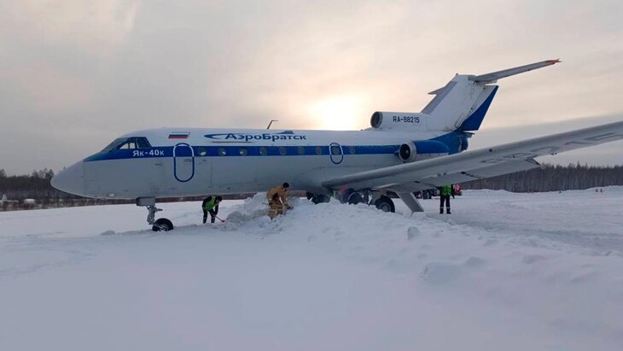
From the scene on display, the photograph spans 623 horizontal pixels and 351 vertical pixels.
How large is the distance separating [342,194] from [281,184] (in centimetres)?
202

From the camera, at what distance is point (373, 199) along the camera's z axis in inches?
603

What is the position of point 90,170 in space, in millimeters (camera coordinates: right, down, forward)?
(-5579, -129, 11344)

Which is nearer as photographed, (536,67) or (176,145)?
(176,145)

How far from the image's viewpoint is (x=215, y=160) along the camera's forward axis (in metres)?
12.8

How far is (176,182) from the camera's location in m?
12.2

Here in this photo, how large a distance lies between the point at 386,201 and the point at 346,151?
2165 mm

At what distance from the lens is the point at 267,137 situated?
46.1ft

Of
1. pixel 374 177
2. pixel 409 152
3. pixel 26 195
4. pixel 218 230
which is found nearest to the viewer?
pixel 218 230

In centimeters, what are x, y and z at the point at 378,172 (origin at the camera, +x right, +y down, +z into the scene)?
(202, -10, 1352)

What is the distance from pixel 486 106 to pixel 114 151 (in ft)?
46.5

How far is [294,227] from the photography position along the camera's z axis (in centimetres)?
994

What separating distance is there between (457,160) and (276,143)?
17.9 ft

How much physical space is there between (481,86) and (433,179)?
19.1 feet

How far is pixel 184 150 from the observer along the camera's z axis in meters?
12.4

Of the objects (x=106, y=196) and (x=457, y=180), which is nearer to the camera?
(x=106, y=196)

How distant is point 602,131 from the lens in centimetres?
1003

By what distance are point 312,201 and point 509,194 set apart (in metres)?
30.0

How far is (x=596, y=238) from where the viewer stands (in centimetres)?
1019

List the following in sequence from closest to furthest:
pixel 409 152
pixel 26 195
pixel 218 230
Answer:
pixel 218 230 < pixel 409 152 < pixel 26 195

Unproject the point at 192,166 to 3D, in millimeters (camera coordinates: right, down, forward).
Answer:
(-3303, -237, 12445)

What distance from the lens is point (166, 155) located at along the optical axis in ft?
39.8

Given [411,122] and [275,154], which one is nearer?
[275,154]
